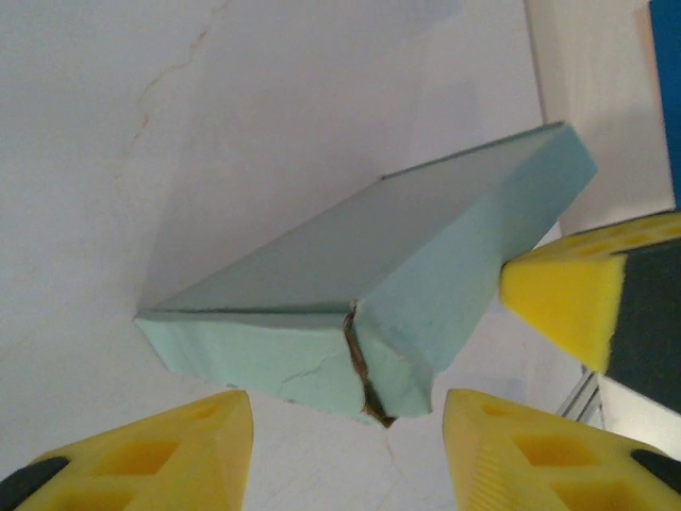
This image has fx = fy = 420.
Question: how much further back is pixel (325, 172) compared to pixel (590, 492)
Reply in plain English.
Answer: Measured from the camera, pixel (325, 172) sits behind pixel (590, 492) by 21.6 cm.

Question: What depth does the camera see pixel (321, 396) at? Reply in plain English.
Answer: In camera coordinates, pixel (321, 396) has a depth of 11.4 cm.

Question: Depth of pixel (112, 359) from the viewer? Reply in plain English.
Answer: From where the picture was taken, pixel (112, 359) is about 17.7 cm away.

Question: Check whether pixel (211, 298) lies at a greater depth than pixel (276, 477). Reply YES or NO.
Answer: NO

